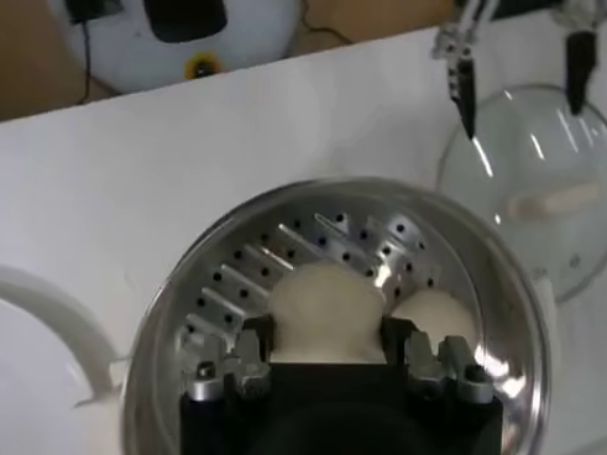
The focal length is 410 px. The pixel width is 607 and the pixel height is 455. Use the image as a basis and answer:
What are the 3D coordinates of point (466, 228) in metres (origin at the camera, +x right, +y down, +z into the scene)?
(0.115, 0.000, 0.283)

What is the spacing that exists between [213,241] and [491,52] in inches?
18.03

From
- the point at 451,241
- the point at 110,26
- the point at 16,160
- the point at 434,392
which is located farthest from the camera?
the point at 110,26

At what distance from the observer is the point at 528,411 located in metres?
0.293

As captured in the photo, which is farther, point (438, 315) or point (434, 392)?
point (438, 315)

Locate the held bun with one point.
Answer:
(328, 309)

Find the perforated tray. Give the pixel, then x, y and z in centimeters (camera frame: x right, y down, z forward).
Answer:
[280, 252], at (-1.8, 2.0, 32.0)

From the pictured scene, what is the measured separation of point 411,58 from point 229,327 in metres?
0.386

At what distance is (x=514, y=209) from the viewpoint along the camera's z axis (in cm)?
50.5

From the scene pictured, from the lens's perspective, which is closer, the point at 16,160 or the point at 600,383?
the point at 16,160

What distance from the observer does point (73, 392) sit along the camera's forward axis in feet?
1.347

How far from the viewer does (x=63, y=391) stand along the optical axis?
1.353 ft

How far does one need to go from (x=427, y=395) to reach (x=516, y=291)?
0.184 m

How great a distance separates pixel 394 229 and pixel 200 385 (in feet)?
0.714

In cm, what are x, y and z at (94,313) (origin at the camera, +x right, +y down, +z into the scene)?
(-22.5, 9.2, 43.5)

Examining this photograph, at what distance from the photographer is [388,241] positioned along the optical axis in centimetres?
32.8

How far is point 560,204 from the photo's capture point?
469 millimetres

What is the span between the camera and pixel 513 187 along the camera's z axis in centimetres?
52.1

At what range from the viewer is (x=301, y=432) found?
0.125 meters
